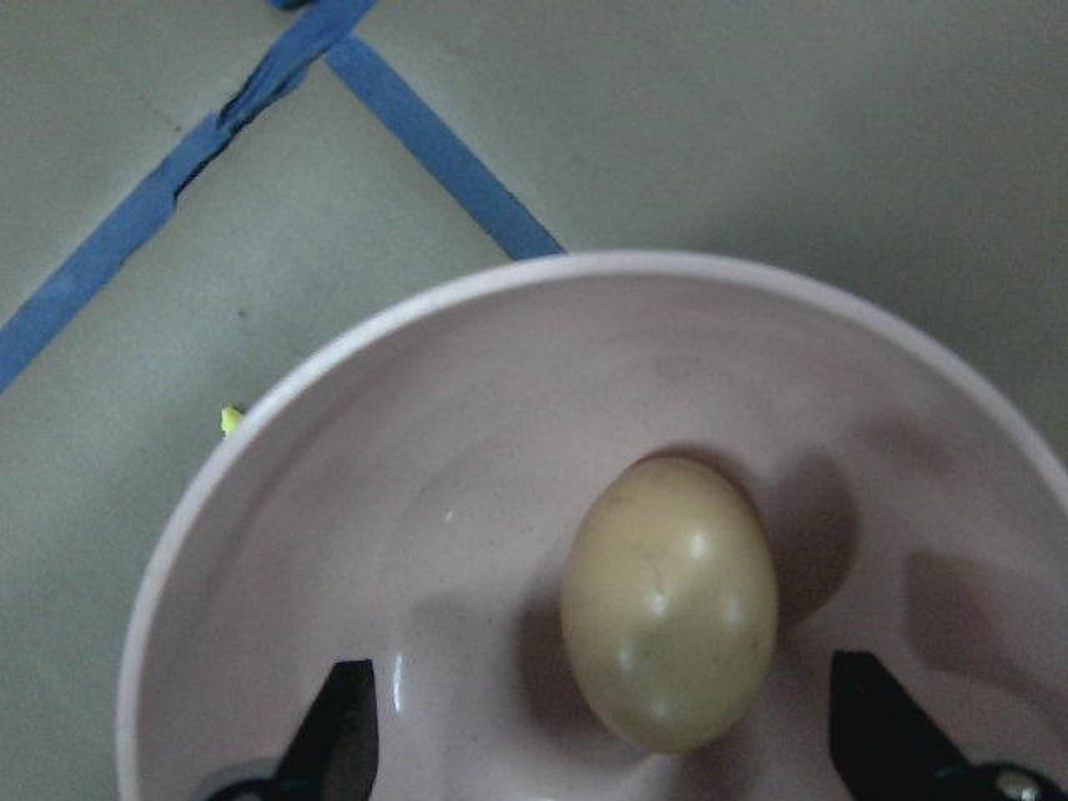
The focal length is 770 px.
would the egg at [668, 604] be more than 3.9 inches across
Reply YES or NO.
NO
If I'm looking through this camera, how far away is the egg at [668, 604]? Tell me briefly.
Its depth is about 5.6 inches.
